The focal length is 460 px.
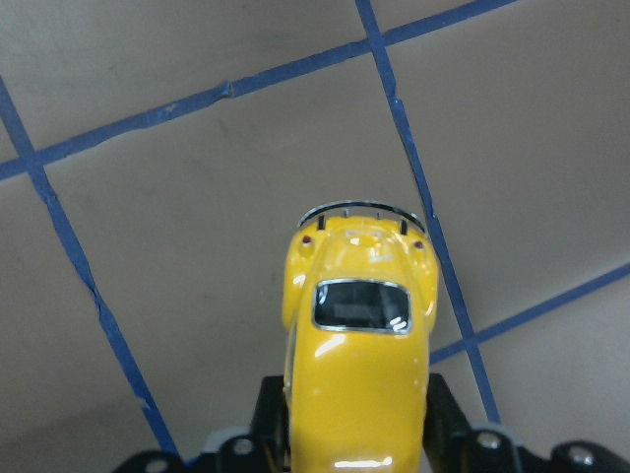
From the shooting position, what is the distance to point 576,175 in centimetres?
35.3

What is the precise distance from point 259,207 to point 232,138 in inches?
1.96

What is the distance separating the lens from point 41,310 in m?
0.303

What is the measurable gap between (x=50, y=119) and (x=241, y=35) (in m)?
0.133

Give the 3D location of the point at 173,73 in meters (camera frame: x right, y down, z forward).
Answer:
(-0.093, -0.107, 0.297)

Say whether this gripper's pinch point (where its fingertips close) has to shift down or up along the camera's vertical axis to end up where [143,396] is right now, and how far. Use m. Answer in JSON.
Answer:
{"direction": "down", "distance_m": 0.054}

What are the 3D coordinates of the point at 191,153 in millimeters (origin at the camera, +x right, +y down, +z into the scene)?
(-83, -57, 305)

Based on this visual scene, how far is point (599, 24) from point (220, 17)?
27.7 cm

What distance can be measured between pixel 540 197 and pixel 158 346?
30.4 cm

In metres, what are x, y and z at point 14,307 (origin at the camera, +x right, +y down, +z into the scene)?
(-0.199, 0.046, 0.300)

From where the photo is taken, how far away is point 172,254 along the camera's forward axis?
1.025 feet

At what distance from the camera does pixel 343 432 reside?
12.1 cm

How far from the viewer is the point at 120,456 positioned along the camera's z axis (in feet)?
1.068

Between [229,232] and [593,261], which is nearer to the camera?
[229,232]

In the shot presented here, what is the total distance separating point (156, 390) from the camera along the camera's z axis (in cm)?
32.3

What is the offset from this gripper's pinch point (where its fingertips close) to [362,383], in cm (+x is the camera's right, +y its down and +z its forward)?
(0.0, -1.9, -4.0)

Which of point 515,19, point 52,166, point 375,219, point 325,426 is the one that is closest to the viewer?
point 325,426

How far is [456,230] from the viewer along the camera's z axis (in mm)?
344

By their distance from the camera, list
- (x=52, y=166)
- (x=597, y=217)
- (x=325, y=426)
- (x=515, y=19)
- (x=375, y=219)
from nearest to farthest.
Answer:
(x=325, y=426) → (x=375, y=219) → (x=52, y=166) → (x=515, y=19) → (x=597, y=217)

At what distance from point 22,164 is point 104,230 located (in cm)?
6.4

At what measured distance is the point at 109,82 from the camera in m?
0.291

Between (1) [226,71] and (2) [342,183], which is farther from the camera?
(2) [342,183]

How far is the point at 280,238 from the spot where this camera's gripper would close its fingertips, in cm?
17.6

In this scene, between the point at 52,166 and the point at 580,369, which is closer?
the point at 52,166

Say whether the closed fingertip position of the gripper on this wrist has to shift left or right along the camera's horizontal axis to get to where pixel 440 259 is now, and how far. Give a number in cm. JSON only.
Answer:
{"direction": "right", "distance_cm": 8.2}

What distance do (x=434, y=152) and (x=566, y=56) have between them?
0.123m

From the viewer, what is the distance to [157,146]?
0.301m
